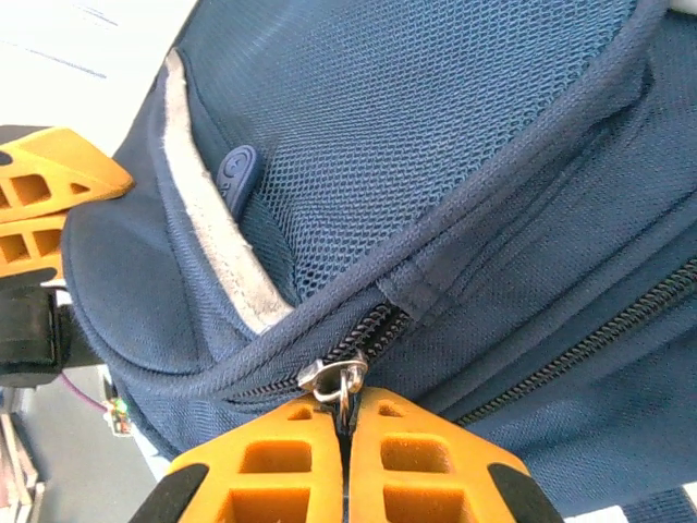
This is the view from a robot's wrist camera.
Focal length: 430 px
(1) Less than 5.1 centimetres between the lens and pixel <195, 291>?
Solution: No
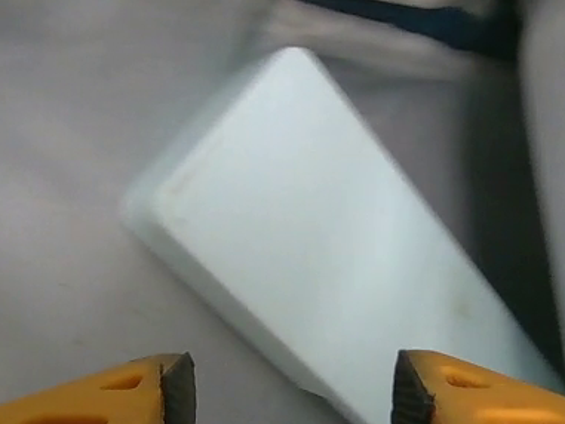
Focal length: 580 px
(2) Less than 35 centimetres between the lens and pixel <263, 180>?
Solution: Yes
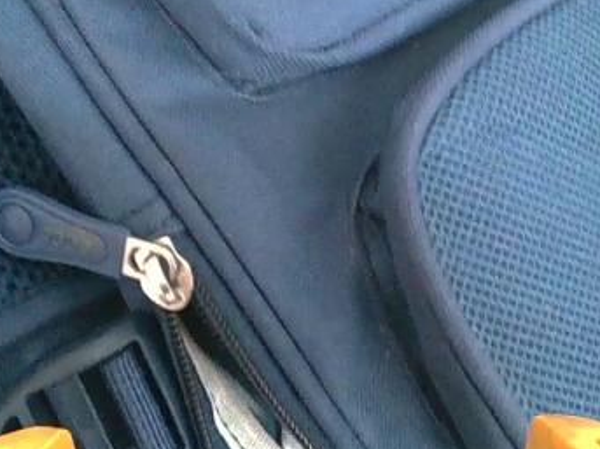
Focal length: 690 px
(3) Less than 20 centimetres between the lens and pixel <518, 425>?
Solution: Yes
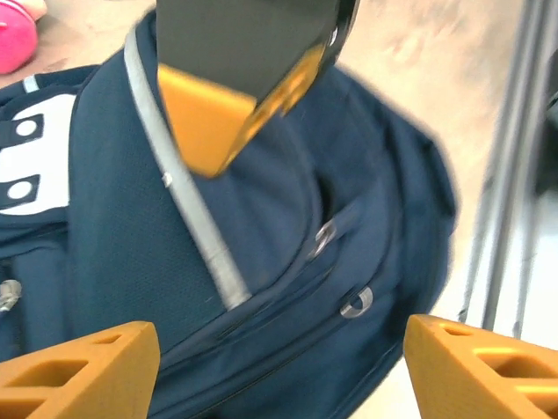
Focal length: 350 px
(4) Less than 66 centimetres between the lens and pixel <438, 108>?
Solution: Yes
